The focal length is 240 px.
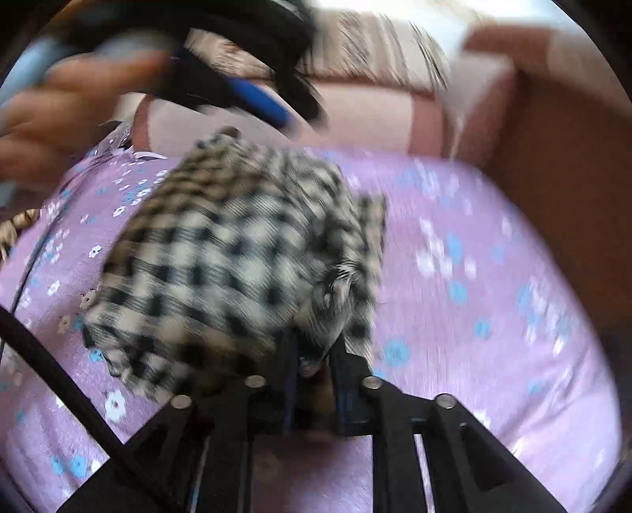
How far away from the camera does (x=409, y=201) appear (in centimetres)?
35.0

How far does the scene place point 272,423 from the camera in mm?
63

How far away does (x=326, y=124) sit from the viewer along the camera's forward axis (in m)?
0.47

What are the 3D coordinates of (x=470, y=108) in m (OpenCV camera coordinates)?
(0.396, -0.408, 0.407)

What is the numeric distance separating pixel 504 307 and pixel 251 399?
286mm

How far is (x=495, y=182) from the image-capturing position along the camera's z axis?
1.567 feet

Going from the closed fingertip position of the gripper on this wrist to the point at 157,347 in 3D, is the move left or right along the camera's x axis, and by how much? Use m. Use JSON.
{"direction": "left", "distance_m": 0.095}

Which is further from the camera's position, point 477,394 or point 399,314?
point 399,314

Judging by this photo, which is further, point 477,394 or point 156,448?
point 477,394

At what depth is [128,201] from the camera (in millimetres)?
340

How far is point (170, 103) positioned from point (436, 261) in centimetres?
65.8

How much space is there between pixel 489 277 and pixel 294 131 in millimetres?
473

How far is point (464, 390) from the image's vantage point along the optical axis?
0.516 feet

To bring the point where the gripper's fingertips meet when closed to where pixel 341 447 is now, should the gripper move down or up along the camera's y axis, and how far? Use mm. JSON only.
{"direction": "down", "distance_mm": 81}

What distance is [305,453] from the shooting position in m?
0.13

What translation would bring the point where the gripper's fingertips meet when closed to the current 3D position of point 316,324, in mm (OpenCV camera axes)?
(1, -13, -22)

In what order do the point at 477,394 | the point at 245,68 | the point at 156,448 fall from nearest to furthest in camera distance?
the point at 156,448
the point at 477,394
the point at 245,68

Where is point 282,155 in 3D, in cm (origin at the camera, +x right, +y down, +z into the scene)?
(-3.7, -14.6, 27.9)

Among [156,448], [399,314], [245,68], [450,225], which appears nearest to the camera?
[156,448]

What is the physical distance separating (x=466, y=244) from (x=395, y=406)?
30.6 cm

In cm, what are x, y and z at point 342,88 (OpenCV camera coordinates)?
(6.7, -40.1, 42.0)

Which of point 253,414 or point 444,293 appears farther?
point 444,293

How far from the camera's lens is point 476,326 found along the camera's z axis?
0.661 ft

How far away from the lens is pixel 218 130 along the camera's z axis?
46.6 cm

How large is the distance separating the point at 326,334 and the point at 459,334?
0.543 feet

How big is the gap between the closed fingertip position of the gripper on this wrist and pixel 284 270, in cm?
5.5

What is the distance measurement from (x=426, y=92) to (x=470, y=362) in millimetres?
571
